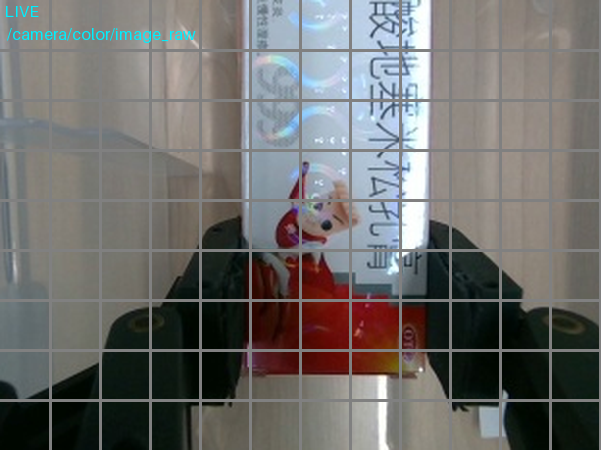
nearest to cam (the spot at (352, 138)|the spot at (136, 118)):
the spot at (352, 138)
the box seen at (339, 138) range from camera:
3.5 inches
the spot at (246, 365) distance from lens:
3.6 inches
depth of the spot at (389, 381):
6.7 inches
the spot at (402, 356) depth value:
3.6 inches
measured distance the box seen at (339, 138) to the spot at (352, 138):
0.1 inches
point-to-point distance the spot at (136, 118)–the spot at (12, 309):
3.6 inches
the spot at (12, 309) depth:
6.5 inches
